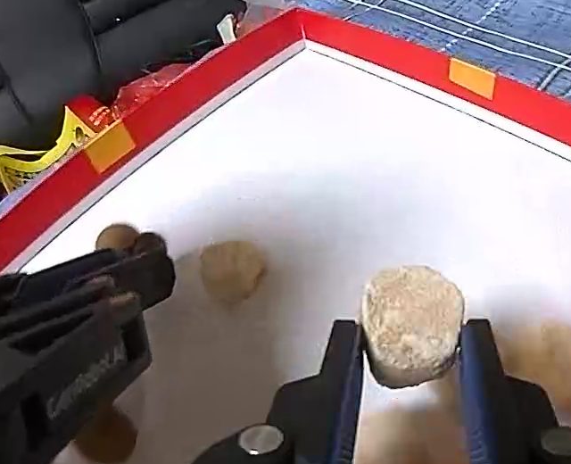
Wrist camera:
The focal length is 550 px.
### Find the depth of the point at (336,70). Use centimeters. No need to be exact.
The image puts the point at (336,70) at a depth of 30 cm.

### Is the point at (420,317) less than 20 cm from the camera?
yes

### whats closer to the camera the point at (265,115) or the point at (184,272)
Looking at the point at (265,115) and the point at (184,272), the camera sits closer to the point at (184,272).

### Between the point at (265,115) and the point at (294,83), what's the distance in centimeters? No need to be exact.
Between the point at (265,115) and the point at (294,83), the distance is 3 cm.

